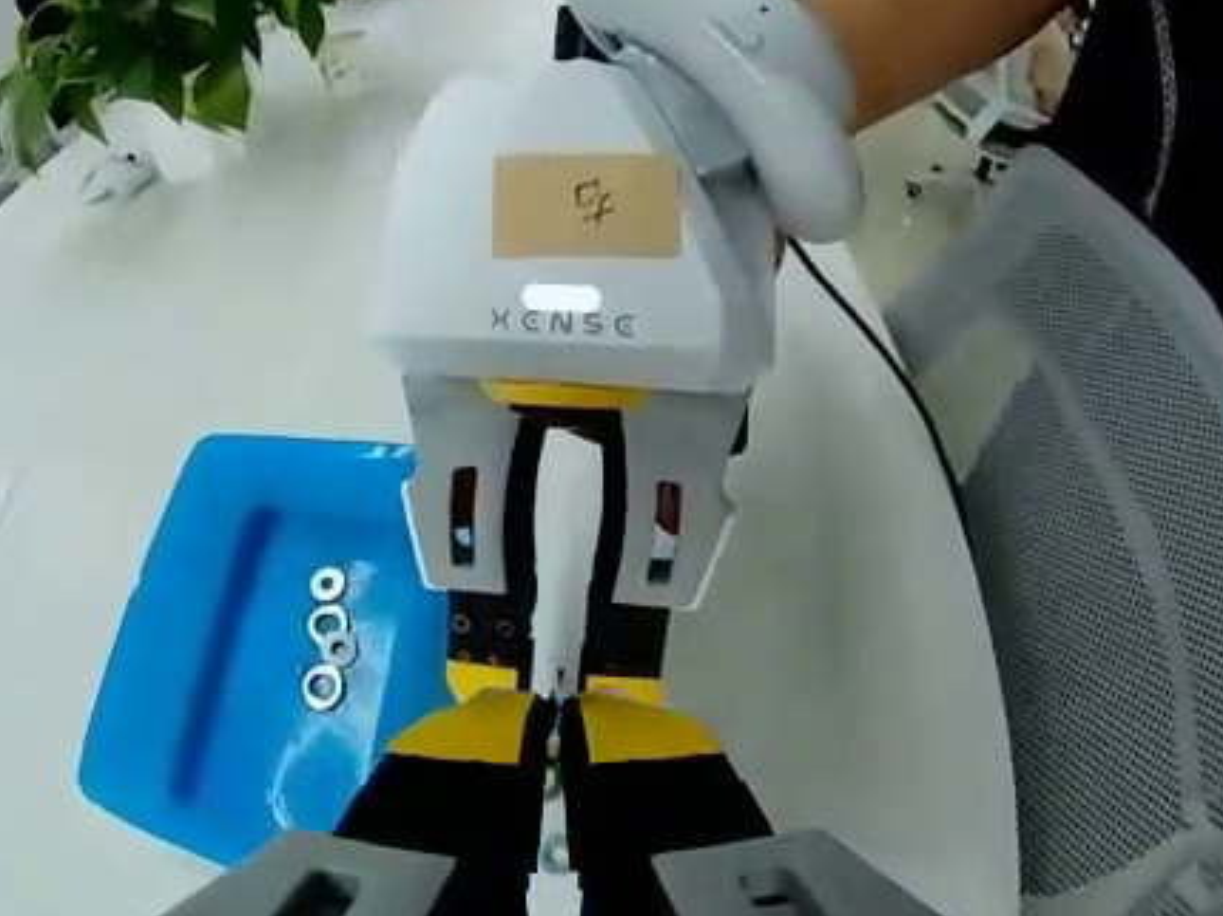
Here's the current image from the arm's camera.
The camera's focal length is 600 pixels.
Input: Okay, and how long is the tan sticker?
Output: I'd put the tan sticker at 1.0 in.
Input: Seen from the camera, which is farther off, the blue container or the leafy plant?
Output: The leafy plant is further.
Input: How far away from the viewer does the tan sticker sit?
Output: The tan sticker sits about 3.0 in away.
